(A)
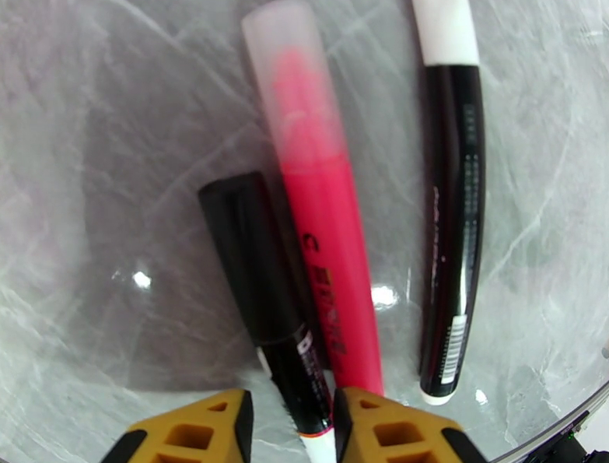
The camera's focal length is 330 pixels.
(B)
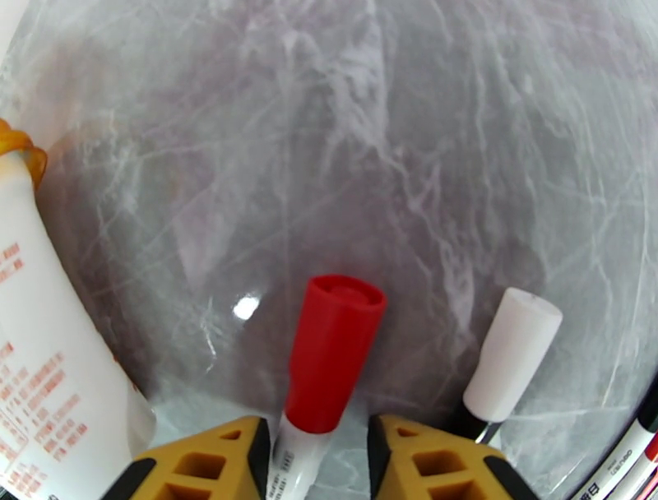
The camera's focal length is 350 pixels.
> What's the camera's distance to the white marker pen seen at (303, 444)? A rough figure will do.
0.08 m
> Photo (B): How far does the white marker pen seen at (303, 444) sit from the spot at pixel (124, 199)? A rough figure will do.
0.08 m
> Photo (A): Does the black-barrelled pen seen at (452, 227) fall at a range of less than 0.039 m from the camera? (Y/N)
N
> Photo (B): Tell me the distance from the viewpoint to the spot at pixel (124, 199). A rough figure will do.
0.09 m
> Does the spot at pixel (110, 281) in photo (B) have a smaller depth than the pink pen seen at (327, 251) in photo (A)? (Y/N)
N
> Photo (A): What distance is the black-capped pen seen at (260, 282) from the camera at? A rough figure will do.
0.07 m
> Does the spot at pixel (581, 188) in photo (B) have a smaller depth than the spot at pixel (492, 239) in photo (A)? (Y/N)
Y
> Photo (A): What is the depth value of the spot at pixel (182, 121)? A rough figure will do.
0.07 m
